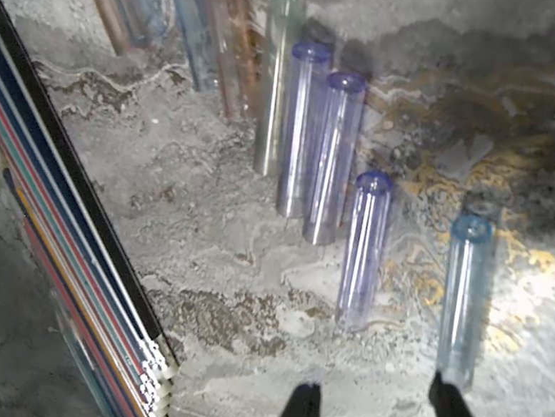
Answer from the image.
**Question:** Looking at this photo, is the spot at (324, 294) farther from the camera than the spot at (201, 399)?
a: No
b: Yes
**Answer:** a: No

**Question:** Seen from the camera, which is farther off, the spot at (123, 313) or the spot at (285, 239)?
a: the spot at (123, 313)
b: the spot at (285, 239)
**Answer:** a: the spot at (123, 313)

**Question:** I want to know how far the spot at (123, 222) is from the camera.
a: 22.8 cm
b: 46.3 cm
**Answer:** a: 22.8 cm

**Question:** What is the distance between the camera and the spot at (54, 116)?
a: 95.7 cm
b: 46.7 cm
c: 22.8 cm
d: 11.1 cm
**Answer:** c: 22.8 cm

